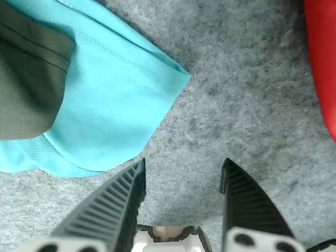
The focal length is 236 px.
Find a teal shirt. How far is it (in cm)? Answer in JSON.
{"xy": [105, 100], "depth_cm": 15.5}
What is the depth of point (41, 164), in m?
0.157
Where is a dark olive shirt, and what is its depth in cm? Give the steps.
Location: (26, 79)
Endpoints: (37, 22), (37, 136)
Apparent size = 136 - 22 = 114 px
Real size ~ 6.0 cm
Depth = focal length * real size / apparent size = 236 * 6.0 / 114 = 12.4 cm
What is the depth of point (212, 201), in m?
0.227
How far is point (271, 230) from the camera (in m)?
0.079
